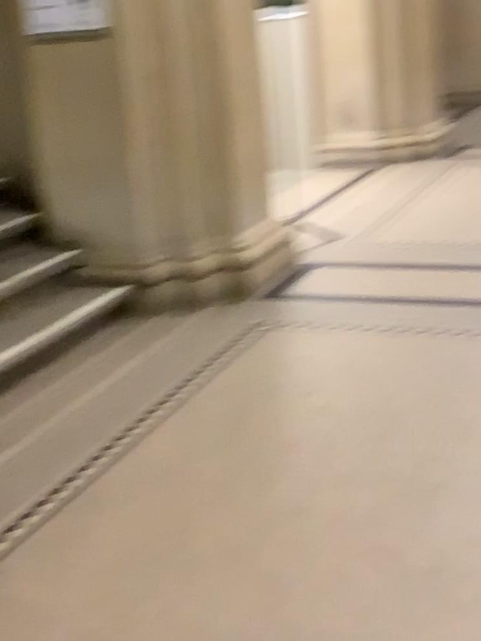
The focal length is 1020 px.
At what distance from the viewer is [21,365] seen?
14.3 ft

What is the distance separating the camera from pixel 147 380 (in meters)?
4.18

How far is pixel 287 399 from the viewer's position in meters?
3.87

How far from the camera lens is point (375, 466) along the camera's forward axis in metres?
3.27

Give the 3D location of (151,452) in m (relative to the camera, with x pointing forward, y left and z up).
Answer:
(3.53, 0.30, -0.44)

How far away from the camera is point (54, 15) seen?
4.80m

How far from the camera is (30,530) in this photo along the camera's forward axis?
3089 mm

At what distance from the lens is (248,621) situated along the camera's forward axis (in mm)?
2540

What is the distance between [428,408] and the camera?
3674 millimetres

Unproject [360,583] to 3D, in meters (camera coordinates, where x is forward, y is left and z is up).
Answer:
(2.65, -0.30, -0.66)

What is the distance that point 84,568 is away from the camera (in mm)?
2847
